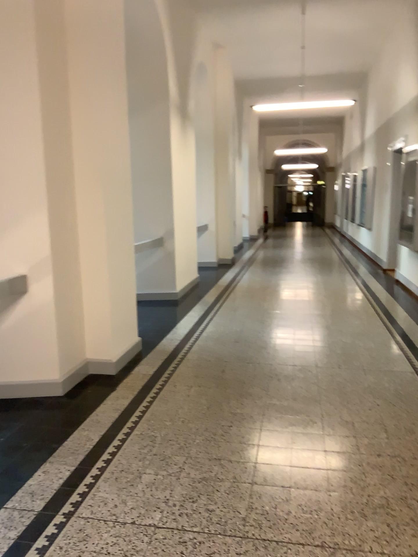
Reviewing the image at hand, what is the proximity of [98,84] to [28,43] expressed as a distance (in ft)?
1.96

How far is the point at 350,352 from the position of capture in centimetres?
447

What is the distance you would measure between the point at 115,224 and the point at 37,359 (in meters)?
1.32

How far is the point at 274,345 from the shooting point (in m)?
4.68

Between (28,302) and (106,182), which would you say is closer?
(28,302)

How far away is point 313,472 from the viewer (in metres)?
2.56

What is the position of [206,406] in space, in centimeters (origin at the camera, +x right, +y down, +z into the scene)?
(-2, 95, 338)

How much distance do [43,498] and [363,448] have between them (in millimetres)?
1823

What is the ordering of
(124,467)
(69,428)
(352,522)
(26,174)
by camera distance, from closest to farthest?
(352,522) < (124,467) < (69,428) < (26,174)

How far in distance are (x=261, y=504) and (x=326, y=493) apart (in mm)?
351

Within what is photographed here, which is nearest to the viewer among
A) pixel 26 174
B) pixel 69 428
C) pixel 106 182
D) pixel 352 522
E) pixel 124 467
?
pixel 352 522

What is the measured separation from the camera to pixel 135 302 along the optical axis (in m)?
4.70

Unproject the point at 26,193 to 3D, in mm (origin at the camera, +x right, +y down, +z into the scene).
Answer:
(-1337, -606, 3389)

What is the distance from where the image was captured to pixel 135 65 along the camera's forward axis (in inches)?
194

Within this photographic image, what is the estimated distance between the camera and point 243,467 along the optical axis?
8.56 ft

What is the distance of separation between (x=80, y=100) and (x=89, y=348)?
204cm

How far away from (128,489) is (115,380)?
5.10 ft

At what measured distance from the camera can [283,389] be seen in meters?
3.66

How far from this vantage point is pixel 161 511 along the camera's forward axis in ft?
7.41

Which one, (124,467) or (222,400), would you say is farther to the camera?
(222,400)

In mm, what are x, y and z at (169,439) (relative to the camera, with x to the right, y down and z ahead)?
(-252, 1025, 2934)

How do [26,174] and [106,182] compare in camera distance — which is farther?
[106,182]

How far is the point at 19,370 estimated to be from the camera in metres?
3.59
